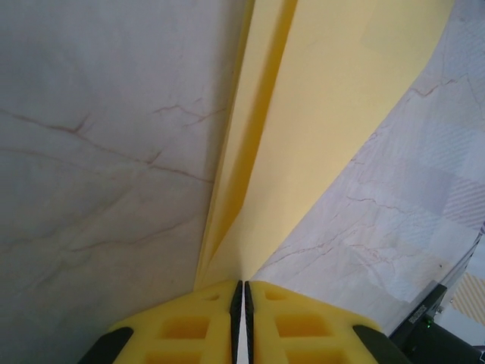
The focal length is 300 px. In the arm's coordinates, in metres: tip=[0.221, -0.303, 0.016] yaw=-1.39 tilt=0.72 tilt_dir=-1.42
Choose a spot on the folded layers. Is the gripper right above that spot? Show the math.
Folded layers: pixel (333, 113)
Going straight down, the gripper lands at: (236, 291)
Gap right in the picture ~ 0.041 m
Gap up in the picture ~ 0.050 m
Picture right, in the arm's axes = (cos(yaw), sin(yaw)) = (cos(-1.39), sin(-1.39)) = (0.180, -0.984)
Picture up, in the arm's axes = (-sin(yaw), cos(yaw)) = (0.984, 0.180)
Move = gap right * picture right + gap up * picture up = 0.041 * (0.180, -0.984) + 0.050 * (0.984, 0.180) = (0.057, -0.031) m
Target = tip + move = (0.221, -0.303) + (0.057, -0.031) = (0.278, -0.334) m
Distance to move = sqrt(0.057**2 + (-0.031)**2) = 0.065 m
Lined up (within 0.02 m)? 0.065 >= 0.02, so no
